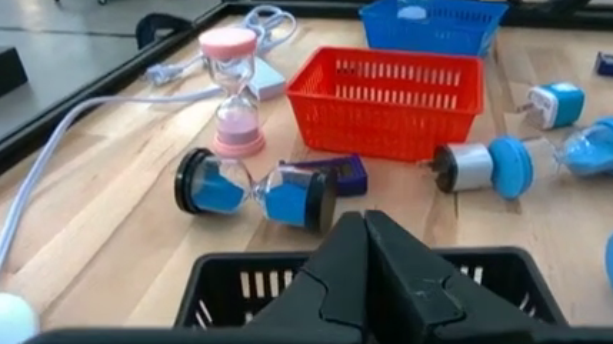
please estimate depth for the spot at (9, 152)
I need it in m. Estimated at 0.396 m.
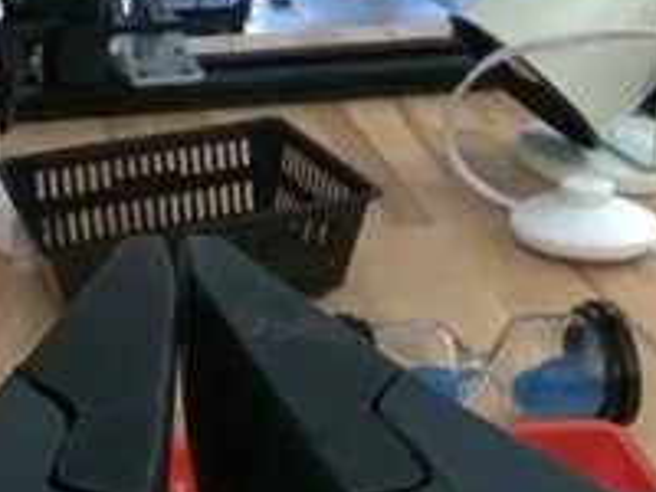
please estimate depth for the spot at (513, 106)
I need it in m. Estimated at 0.749 m.
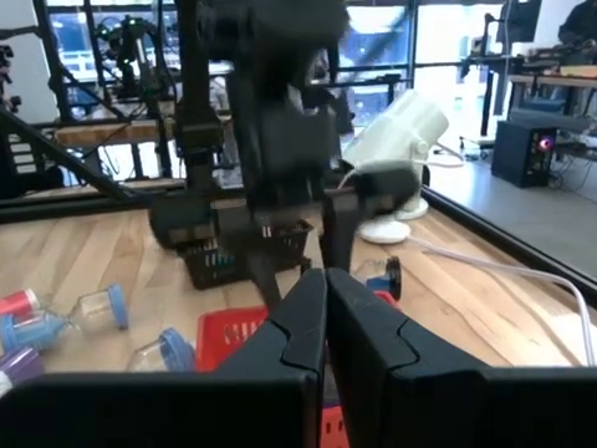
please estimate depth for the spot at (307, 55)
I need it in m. Estimated at 0.240 m.
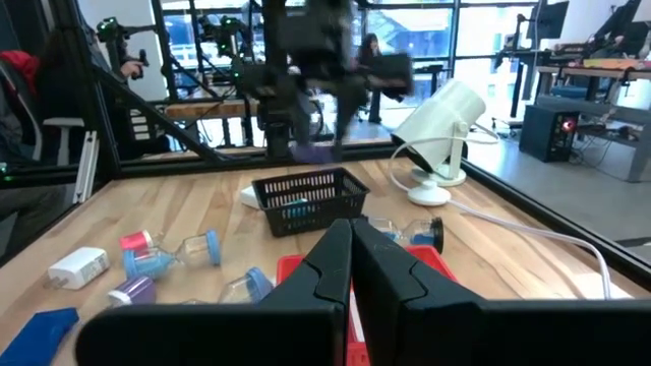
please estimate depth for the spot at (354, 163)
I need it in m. Estimated at 0.749 m.
